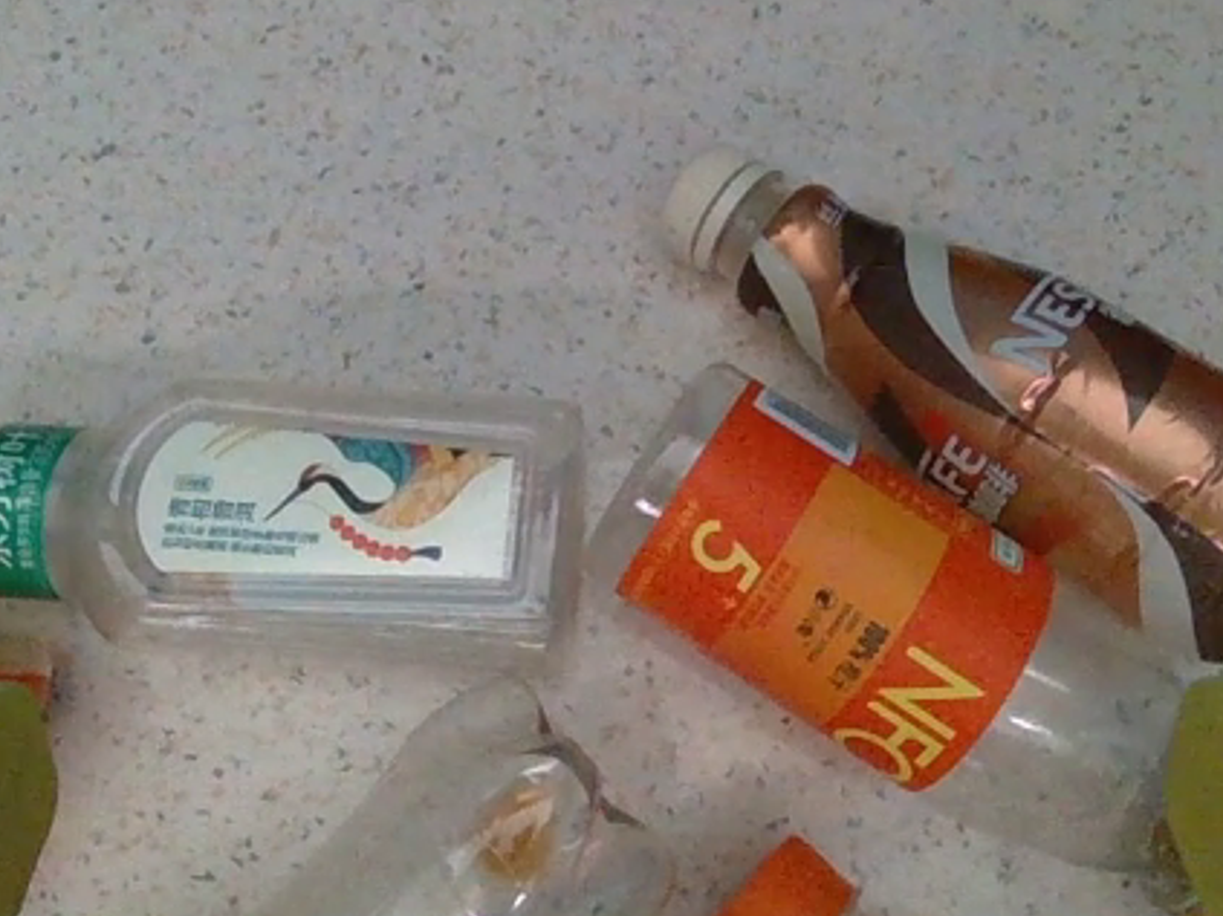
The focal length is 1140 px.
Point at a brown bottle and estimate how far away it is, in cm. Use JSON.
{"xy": [1172, 486], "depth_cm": 22.9}
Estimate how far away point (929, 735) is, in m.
0.223
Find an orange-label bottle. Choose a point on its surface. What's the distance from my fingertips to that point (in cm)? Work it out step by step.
Where the fingertips would meet: pixel (605, 737), depth ~ 9.3 cm
Orange-label bottle: pixel (831, 579), depth ~ 22.5 cm
Ahead = object depth - fingertip depth = 22.5 - 9.3 = 13.2 cm
Right of the fingertips ~ 4.7 cm
Down from the fingertips ~ 1.7 cm
Total distance = sqrt(ahead**2 + right**2 + down**2) = sqrt(13.2**2 + 4.7**2 + 1.7**2) = 14.1 cm
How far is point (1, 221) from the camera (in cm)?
31.9
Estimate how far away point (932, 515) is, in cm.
23.3
